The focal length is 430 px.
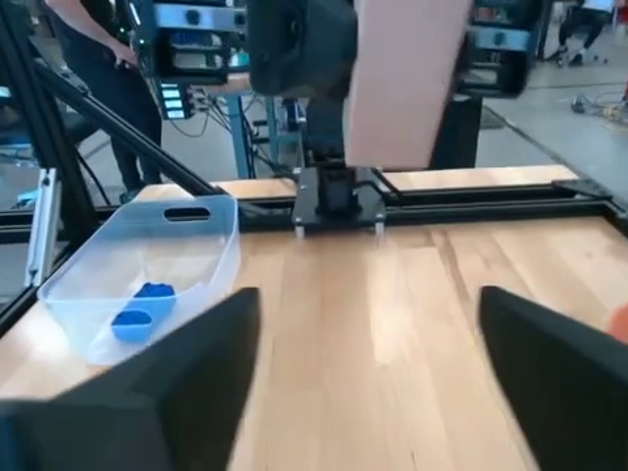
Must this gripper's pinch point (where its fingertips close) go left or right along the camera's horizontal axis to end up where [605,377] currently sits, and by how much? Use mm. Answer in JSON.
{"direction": "right", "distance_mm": 27}

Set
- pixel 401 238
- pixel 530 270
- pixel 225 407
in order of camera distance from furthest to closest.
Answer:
pixel 401 238
pixel 530 270
pixel 225 407

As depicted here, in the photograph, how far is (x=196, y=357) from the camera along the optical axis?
68 millimetres

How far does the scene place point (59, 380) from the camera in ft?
1.255

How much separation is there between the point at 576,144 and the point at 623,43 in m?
3.062

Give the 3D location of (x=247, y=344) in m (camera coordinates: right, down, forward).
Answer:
(-0.014, 0.023, 0.091)

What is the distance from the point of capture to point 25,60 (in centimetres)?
49.7

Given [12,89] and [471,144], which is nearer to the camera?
[12,89]

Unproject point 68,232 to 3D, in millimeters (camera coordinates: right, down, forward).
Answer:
(-336, -5, 594)

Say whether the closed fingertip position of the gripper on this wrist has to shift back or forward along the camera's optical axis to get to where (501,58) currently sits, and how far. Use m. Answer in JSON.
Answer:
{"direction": "forward", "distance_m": 0.104}

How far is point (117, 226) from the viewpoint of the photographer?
1.634 ft

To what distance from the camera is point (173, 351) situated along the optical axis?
71mm

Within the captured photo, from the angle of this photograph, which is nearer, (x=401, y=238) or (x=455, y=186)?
(x=401, y=238)

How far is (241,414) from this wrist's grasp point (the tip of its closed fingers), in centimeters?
4.2

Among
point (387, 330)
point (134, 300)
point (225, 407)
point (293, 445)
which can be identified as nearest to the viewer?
point (225, 407)

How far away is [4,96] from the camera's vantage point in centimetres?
206.6

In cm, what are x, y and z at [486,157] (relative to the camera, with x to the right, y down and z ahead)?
(121.7, -55.0, 288.7)

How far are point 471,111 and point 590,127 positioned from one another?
1963 mm

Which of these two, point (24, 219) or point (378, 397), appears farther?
point (24, 219)

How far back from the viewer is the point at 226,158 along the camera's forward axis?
2.708 meters

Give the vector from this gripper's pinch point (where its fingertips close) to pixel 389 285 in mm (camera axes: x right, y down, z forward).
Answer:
(67, 38, 352)

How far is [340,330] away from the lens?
406 millimetres

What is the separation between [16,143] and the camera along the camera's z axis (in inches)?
88.90

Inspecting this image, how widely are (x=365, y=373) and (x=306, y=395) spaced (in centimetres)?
5.4

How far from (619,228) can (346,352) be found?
404 mm

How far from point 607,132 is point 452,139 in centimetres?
194.8

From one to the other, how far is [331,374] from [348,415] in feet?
0.139
